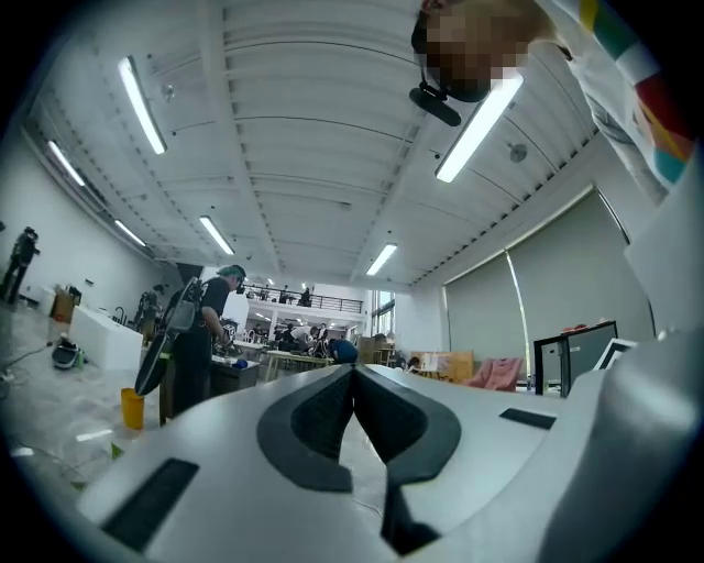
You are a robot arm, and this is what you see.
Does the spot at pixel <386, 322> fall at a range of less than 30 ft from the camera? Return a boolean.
true
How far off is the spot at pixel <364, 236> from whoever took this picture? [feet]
9.7 ft.
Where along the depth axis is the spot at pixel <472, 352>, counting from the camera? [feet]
Roughly 8.0 ft.
